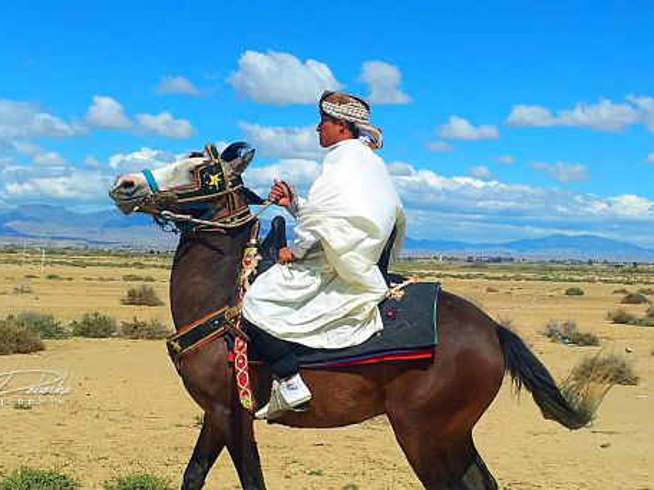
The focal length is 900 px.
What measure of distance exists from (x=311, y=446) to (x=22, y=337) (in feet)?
29.7

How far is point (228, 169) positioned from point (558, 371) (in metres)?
13.0

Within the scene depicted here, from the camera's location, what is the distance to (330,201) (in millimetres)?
6240

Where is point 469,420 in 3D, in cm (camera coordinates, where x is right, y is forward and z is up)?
(106, 664, -131)

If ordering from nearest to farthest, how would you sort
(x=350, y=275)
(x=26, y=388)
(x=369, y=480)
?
(x=350, y=275), (x=369, y=480), (x=26, y=388)

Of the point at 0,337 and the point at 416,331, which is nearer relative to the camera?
the point at 416,331

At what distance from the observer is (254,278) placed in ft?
22.2

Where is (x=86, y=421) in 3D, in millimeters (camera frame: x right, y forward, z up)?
(-3396, 12583, -2504)

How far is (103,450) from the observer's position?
431 inches

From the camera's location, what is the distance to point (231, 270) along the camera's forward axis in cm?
697

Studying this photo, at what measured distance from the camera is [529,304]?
139 ft

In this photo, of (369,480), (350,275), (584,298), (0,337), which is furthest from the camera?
(584,298)

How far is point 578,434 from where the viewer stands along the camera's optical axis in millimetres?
13108

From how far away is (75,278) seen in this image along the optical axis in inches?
2056

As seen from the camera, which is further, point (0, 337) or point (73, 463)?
point (0, 337)

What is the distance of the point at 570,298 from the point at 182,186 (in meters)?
43.8

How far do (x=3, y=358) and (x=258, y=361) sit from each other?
488 inches

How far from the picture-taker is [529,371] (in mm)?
6919

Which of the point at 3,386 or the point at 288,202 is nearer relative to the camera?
the point at 288,202

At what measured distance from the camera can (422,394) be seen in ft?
21.2

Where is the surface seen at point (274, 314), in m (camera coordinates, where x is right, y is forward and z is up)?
(-0.38, 6.44, -0.50)

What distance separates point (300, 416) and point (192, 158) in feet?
7.14

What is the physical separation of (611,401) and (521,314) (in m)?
19.6
